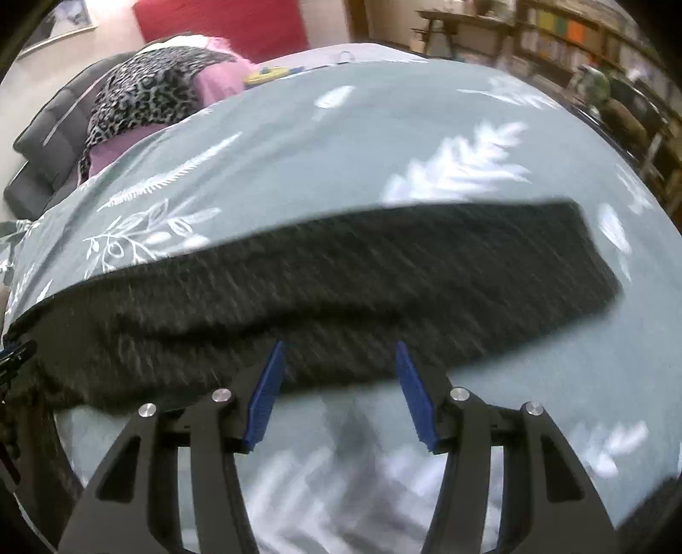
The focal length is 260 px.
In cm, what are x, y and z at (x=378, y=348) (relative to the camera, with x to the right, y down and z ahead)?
(2.1, 3.7, 13.6)

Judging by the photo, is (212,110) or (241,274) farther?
(212,110)

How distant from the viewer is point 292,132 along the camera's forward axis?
0.279 m

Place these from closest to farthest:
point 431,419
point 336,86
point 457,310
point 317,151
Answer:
1. point 431,419
2. point 457,310
3. point 317,151
4. point 336,86

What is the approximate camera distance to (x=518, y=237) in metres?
0.155

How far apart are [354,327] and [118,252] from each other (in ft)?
0.960

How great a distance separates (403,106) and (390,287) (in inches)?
10.46

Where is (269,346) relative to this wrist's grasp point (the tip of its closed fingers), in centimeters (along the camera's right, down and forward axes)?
(-4.2, 0.3, 1.6)

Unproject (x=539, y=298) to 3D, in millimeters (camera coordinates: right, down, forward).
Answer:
(127, 12, 130)

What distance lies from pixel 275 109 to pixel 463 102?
10.55 inches

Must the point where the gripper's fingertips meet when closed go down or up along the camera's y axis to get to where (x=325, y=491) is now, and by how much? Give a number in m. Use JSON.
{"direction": "down", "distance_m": 0.070}

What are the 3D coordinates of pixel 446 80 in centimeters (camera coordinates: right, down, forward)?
(17.2, -31.5, 30.3)

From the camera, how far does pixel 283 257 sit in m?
0.172

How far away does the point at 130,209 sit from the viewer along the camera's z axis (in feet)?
0.908

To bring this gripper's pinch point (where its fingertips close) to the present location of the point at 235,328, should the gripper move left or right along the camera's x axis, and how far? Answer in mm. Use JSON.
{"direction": "left", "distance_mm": 66}

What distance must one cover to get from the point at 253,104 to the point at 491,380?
45.0 cm

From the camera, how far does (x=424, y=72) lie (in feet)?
1.043

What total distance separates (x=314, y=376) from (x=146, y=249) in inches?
8.84

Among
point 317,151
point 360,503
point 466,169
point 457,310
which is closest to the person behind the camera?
point 360,503

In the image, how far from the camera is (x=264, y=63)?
1574 mm

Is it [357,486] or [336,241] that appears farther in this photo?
[336,241]

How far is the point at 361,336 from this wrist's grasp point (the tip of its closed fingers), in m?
0.017

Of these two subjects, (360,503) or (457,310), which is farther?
(457,310)

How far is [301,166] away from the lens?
0.240 metres

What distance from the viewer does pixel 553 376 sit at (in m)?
0.106

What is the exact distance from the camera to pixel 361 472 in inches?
4.07

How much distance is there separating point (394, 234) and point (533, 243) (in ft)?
0.344
